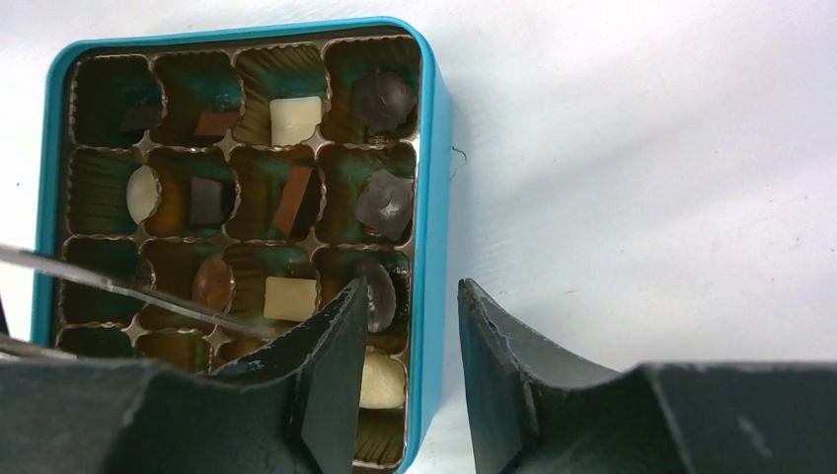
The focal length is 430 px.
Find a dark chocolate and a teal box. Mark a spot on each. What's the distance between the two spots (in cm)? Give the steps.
Dark chocolate: pixel (382, 93), depth ≈ 18.6 cm
Teal box: pixel (219, 71), depth ≈ 20.0 cm
Gap in the image plane ≈ 7.9 cm
Depth gap = 20.0 − 18.6 = 1.4 cm
Straight-line distance = √(gap in the image plane² + depth gap²) = √(7.9² + 1.4²) = 8.0 cm
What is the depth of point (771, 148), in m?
0.19
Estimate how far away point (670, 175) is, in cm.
19.6
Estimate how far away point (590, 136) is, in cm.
20.4
